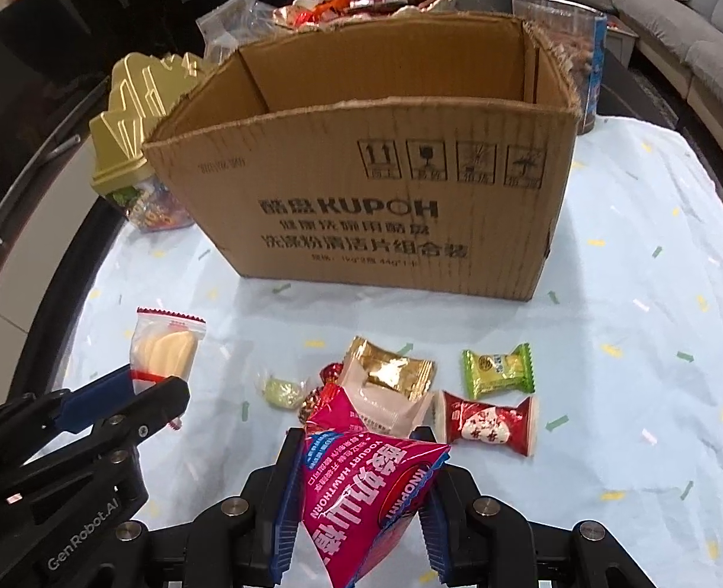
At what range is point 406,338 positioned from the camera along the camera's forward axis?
0.798 feet

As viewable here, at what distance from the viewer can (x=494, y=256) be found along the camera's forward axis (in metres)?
0.201

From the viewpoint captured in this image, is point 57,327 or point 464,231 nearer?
point 464,231

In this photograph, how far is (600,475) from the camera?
0.542ft

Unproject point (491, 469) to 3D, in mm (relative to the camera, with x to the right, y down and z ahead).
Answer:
(77, 101, 187)

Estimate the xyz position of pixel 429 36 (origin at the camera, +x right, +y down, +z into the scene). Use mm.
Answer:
(49, -191, 216)

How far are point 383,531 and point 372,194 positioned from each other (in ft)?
0.500

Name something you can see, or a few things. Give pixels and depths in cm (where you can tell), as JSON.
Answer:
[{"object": "green candy", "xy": [498, 370], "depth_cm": 20.6}, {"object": "small light green sweet", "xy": [282, 390], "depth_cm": 23.8}, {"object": "clear tub", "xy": [566, 44]}, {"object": "gold packet", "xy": [392, 373], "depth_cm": 22.6}, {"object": "red candy", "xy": [487, 423], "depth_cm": 18.6}, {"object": "pink triangular hawthorn snack bag", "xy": [368, 494], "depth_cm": 8.0}]

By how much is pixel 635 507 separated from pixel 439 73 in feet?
1.081

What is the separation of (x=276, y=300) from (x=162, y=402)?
153 mm

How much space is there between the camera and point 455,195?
6.62 inches

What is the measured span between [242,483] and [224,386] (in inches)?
3.00

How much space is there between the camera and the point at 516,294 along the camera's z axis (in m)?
0.230

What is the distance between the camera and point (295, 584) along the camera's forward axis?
6.71 inches

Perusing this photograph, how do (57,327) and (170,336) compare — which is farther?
(57,327)

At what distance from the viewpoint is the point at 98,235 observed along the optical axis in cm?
109.0

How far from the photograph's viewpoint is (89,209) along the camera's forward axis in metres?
1.030

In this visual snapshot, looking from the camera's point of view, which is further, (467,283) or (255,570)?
(467,283)
